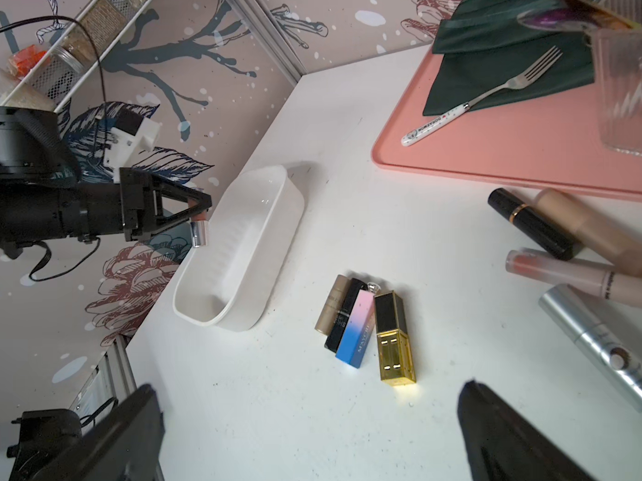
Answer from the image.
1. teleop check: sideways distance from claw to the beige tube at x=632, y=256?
22.0cm to the right
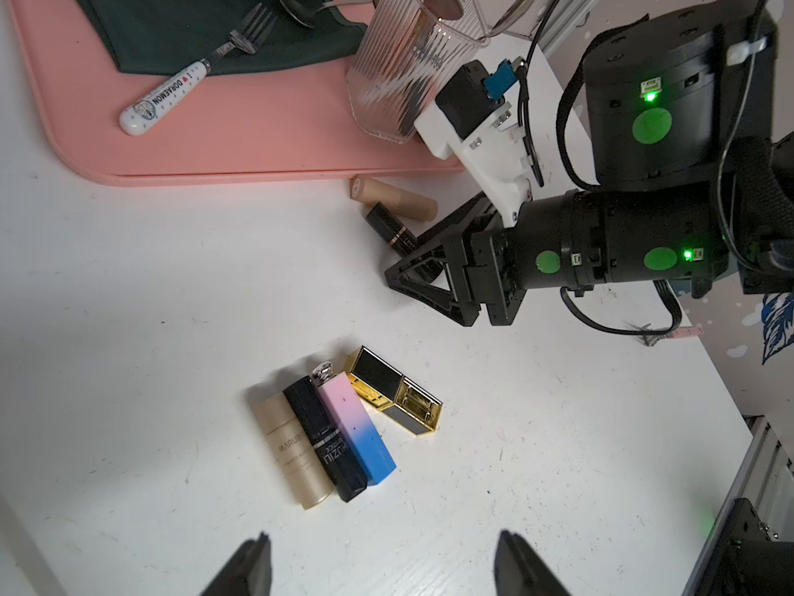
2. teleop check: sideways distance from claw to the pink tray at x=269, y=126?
9.4cm to the left
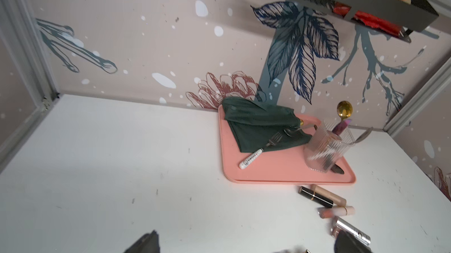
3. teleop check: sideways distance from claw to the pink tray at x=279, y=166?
8.5cm to the right
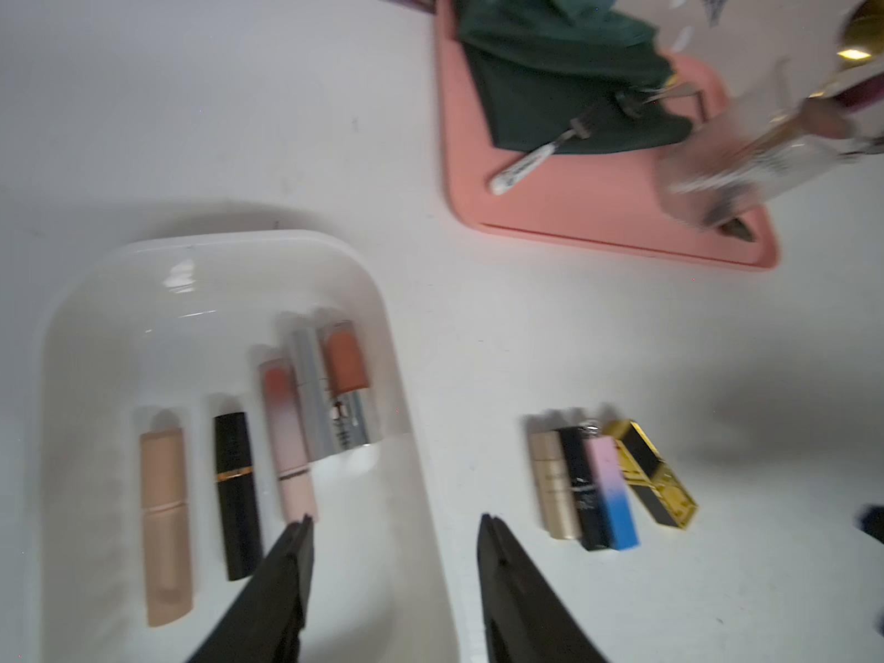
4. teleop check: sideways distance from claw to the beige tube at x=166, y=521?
11.6cm to the left
